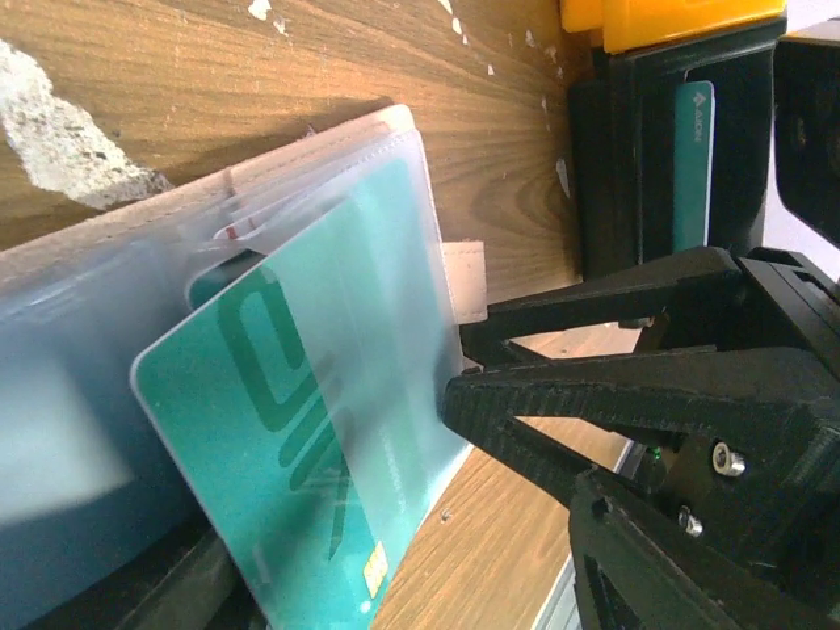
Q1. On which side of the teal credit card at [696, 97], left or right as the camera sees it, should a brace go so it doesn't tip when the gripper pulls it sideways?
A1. Left

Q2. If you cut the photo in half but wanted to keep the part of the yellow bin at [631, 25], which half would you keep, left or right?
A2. Right

